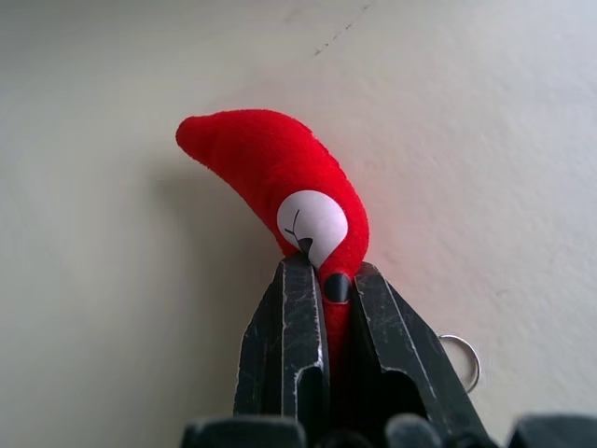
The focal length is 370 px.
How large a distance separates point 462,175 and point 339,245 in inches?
2.36

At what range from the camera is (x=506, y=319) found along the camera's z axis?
97mm

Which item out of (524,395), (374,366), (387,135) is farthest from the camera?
(387,135)

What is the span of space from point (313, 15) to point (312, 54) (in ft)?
0.065

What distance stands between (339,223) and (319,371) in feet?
0.109

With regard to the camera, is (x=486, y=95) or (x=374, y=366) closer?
(x=374, y=366)

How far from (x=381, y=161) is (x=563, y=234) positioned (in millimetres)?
56

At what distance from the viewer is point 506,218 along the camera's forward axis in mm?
108

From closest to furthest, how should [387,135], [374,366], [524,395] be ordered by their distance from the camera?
[374,366], [524,395], [387,135]

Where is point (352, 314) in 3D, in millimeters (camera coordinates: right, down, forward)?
(11, 18, 73)

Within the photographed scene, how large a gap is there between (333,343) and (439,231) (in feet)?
0.184

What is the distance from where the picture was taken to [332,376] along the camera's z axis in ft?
0.226

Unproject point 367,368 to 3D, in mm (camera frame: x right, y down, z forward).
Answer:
(12, 25, 63)

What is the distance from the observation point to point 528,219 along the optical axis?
0.107 meters

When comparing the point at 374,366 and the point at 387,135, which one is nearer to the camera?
the point at 374,366

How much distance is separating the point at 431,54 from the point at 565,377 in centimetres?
11.2

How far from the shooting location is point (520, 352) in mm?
94

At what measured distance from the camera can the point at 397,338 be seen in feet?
0.207

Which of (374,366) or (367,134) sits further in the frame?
(367,134)

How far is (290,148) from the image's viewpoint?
9.2 centimetres

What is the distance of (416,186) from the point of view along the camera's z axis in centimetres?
11.6

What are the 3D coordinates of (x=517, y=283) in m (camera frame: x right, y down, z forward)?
(0.061, 0.016, 0.100)

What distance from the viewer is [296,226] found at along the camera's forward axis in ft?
0.275
